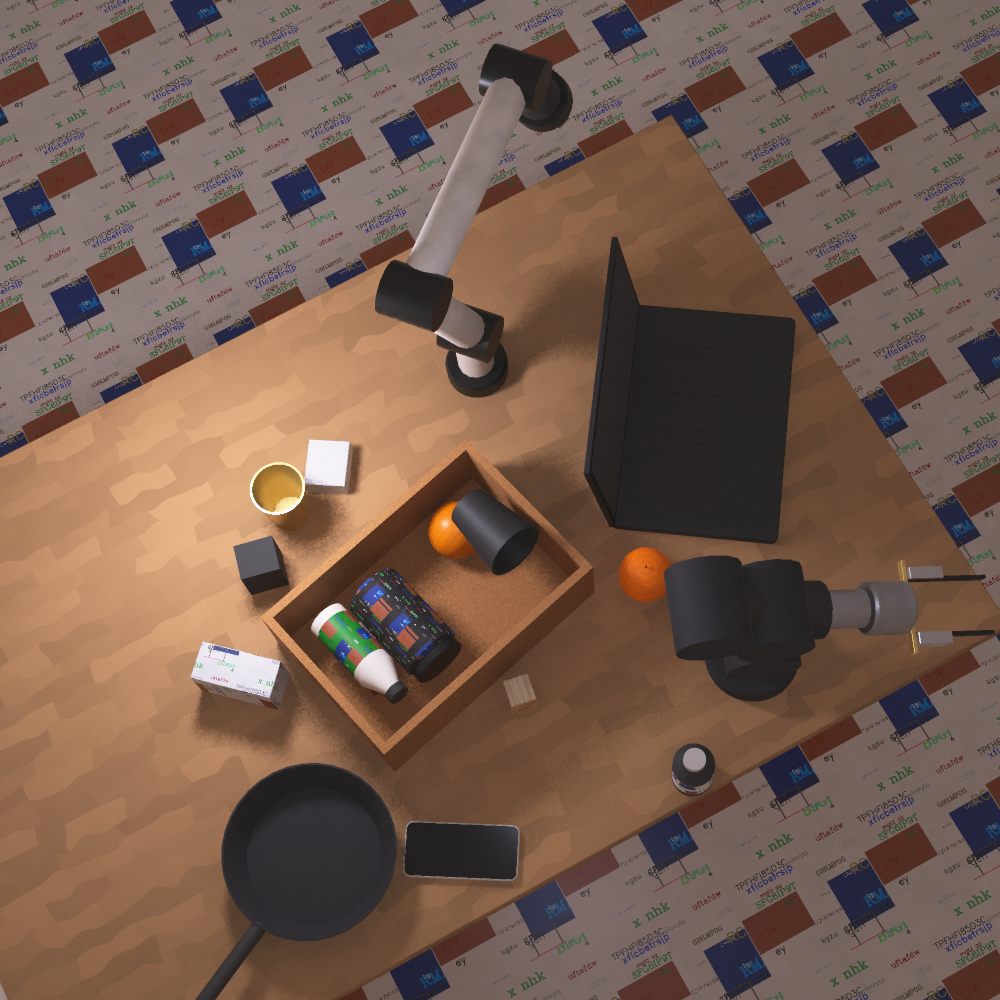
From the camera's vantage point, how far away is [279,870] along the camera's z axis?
2561 mm

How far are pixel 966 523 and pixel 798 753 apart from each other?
1.684 feet

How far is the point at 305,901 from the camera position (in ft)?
8.35

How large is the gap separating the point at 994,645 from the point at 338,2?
1.79 meters

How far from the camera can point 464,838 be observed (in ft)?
8.38

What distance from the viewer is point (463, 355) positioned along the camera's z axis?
2681 mm

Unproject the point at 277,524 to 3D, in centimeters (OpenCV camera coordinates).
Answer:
(-32.1, 3.5, 269.5)

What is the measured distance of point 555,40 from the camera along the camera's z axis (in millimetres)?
3673

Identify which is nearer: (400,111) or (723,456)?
(723,456)

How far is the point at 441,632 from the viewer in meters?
2.54

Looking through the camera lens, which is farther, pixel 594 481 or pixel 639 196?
pixel 639 196

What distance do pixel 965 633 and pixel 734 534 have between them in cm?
36.6

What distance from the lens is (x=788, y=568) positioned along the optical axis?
2.38 meters

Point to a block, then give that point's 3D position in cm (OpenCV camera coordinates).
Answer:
(261, 565), at (-33.6, 9.2, 263.1)

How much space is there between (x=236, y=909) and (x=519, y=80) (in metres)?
1.17

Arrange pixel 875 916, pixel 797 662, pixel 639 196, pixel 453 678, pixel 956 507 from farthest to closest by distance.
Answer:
pixel 956 507 > pixel 875 916 > pixel 639 196 > pixel 453 678 > pixel 797 662

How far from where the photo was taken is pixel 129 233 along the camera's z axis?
359.5 centimetres

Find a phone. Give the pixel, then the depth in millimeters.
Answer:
(461, 851), 2548 millimeters

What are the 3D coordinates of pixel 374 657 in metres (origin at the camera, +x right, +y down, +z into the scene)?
(-0.170, 0.214, 2.535)
